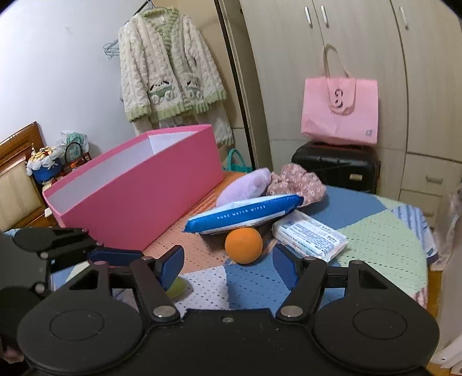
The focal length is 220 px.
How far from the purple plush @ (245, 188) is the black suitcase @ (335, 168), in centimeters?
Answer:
About 60.2 cm
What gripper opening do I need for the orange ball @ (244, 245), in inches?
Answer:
About 1.6 in
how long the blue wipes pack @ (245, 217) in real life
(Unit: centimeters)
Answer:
About 12.0 cm
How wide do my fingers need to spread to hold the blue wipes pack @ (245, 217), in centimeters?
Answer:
About 2.6 cm
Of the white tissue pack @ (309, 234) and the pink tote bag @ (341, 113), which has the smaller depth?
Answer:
The white tissue pack
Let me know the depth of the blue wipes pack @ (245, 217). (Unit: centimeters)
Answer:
About 22.2 cm
